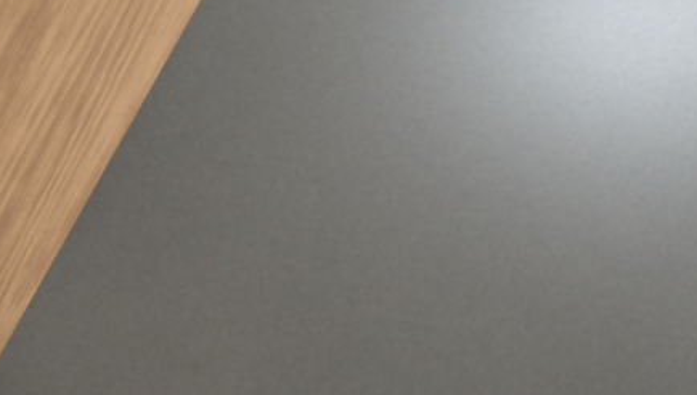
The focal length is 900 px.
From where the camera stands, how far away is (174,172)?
22.5 cm

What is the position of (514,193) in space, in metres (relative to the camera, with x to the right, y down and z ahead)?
(0.046, -0.001, 0.261)

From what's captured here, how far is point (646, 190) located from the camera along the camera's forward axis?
0.904ft

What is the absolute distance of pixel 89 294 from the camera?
0.226m

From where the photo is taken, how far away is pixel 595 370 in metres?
0.290

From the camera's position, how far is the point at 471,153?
0.827 ft

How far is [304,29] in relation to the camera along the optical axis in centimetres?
22.6

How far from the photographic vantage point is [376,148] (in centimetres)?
24.2

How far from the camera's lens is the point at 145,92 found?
216 millimetres

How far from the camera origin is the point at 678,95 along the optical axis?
10.60 inches
